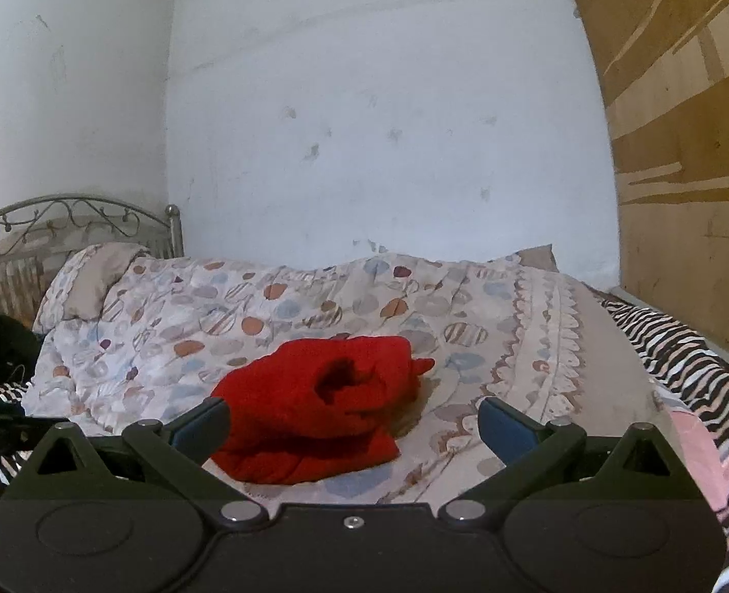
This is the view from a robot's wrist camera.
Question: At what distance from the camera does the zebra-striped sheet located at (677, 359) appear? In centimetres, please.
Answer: roughly 48 cm

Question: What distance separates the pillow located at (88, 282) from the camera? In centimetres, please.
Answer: roughly 96 cm

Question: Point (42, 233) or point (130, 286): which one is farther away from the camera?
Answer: point (42, 233)

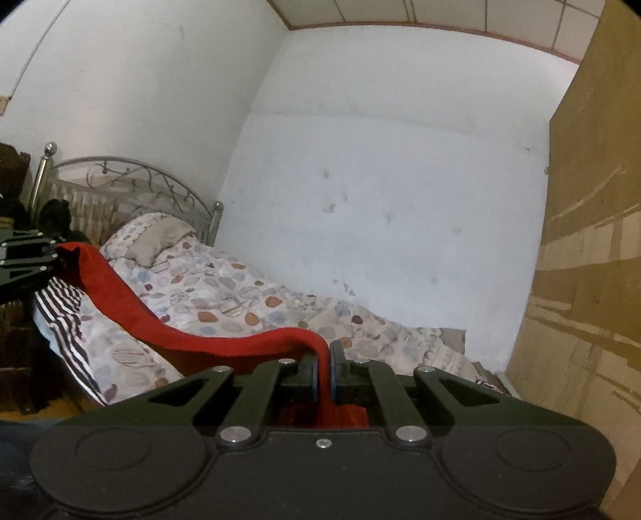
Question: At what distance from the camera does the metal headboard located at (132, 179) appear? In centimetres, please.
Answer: roughly 152 cm

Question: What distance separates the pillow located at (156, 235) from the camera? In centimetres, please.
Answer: roughly 119 cm

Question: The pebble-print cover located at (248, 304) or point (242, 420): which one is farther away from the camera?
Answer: the pebble-print cover located at (248, 304)

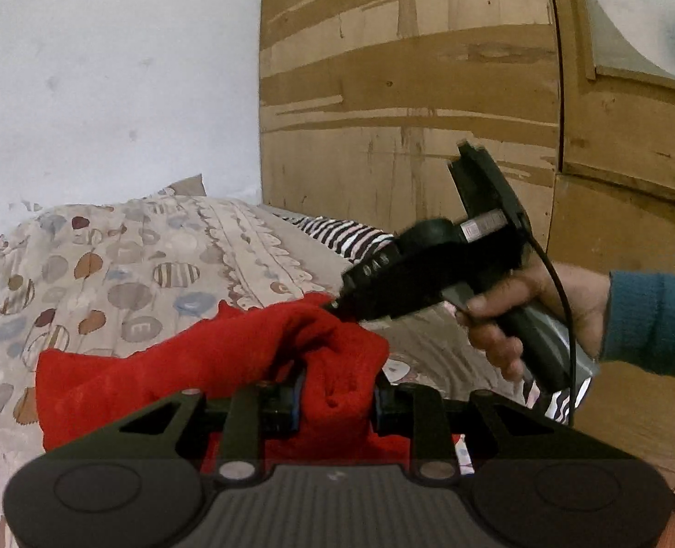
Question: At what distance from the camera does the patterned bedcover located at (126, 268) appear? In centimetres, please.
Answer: roughly 50 cm

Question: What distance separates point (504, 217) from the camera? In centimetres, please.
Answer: roughly 20 cm

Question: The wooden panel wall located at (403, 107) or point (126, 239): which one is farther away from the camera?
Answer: the wooden panel wall located at (403, 107)

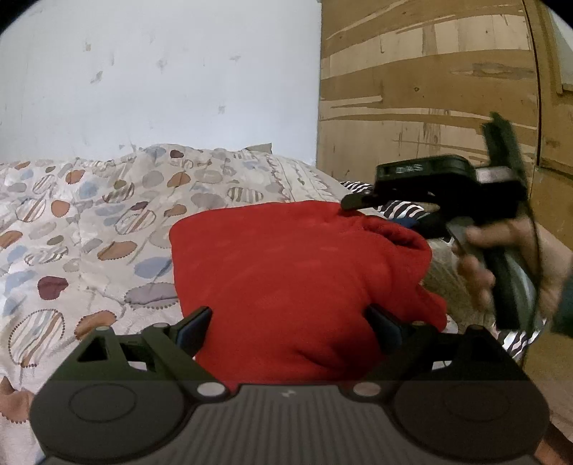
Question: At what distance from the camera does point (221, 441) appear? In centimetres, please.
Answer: roughly 4 cm

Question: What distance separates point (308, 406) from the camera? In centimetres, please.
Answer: roughly 5 cm

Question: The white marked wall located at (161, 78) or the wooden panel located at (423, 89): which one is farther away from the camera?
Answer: the white marked wall

